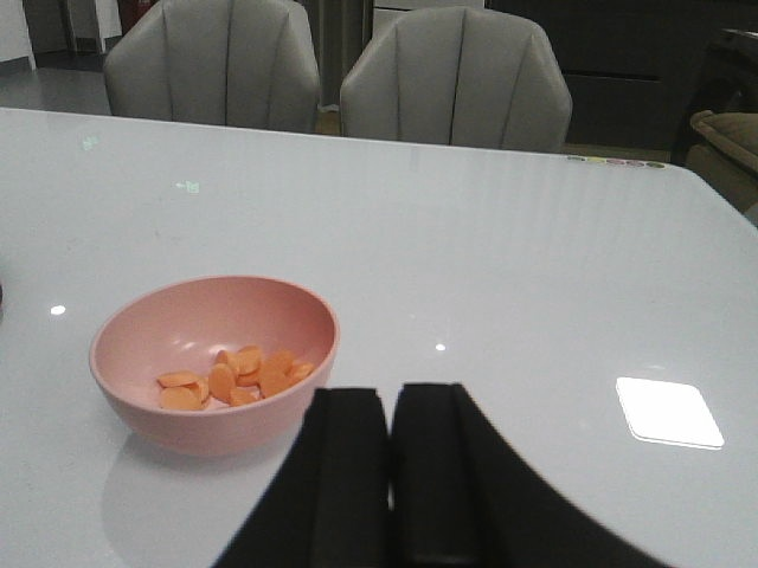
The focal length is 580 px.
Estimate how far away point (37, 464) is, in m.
0.316
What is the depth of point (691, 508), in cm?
31.3
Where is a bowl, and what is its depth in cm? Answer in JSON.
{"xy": [174, 328], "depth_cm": 37.5}
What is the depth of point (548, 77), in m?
1.164
